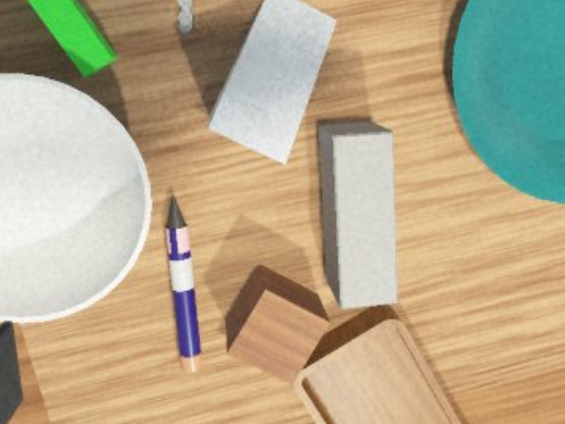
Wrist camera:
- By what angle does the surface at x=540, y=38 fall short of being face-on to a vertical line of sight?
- 0 deg
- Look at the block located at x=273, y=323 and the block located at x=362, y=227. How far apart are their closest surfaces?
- 1.1 cm
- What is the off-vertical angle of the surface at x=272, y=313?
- 90 deg
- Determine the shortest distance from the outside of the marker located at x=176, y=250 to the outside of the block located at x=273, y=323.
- 1.6 cm
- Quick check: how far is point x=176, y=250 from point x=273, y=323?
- 7.0 cm
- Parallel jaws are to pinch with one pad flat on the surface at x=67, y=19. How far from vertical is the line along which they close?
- 0 deg
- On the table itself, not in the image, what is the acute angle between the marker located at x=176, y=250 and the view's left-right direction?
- 86 deg
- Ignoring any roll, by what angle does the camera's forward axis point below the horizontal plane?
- 74 deg
